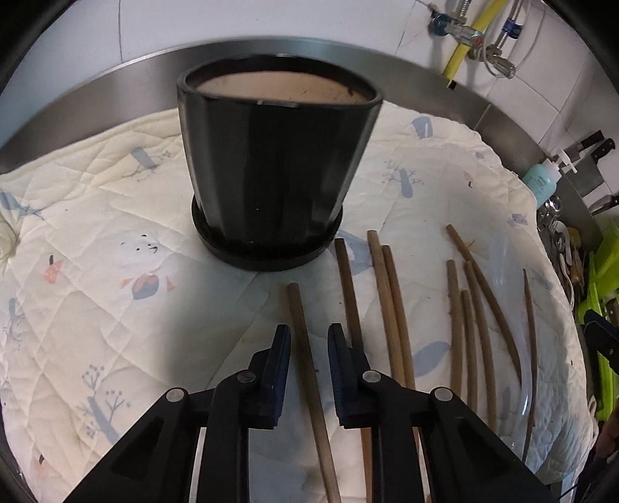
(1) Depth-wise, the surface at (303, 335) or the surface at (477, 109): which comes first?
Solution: The surface at (303, 335).
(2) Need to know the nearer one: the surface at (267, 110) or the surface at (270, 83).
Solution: The surface at (267, 110).
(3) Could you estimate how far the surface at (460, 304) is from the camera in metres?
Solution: 0.17 m.
